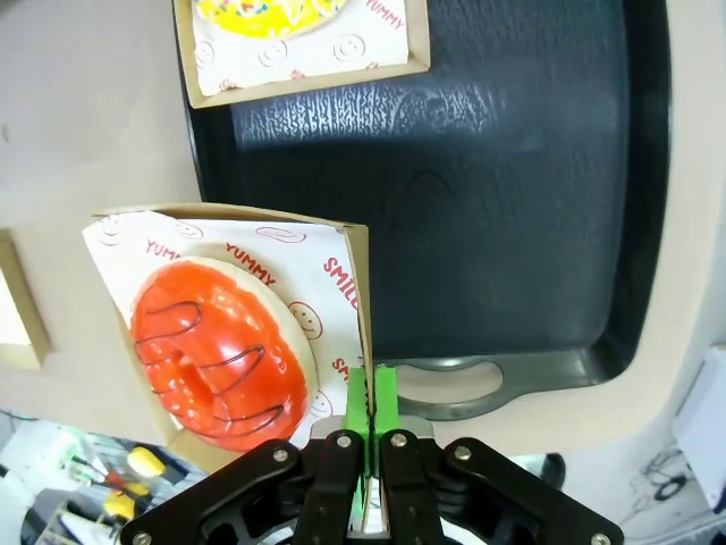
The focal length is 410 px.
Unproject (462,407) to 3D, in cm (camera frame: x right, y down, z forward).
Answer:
(7.0, 8.9, 28.0)

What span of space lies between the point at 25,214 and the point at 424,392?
387mm

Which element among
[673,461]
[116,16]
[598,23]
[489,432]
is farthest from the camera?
[673,461]

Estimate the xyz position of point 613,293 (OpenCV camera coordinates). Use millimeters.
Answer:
(181, 8, 262)

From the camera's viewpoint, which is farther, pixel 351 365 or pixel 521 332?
pixel 521 332

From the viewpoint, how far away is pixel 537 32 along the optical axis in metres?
0.19

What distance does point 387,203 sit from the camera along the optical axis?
0.25 m

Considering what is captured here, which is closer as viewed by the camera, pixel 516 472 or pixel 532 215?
pixel 516 472

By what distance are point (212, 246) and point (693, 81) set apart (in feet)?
1.02

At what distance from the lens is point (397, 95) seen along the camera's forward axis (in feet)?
0.72

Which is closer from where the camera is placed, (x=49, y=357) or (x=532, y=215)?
(x=532, y=215)

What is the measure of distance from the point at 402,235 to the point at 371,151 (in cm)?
5.7

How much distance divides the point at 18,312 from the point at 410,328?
14.67 inches

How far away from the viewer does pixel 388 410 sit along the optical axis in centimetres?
11.9

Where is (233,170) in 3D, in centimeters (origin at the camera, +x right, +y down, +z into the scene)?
(-8.3, -7.1, 24.5)

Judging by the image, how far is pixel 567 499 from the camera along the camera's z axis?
7.4cm

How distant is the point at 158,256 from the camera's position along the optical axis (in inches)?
5.75

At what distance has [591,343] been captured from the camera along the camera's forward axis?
0.28 meters

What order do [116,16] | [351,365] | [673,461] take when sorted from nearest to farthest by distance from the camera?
[351,365] < [116,16] < [673,461]

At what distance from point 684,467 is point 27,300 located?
2614 mm

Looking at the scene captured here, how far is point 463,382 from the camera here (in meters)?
0.30

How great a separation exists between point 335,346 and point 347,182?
12.8cm

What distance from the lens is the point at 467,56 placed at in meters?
0.21
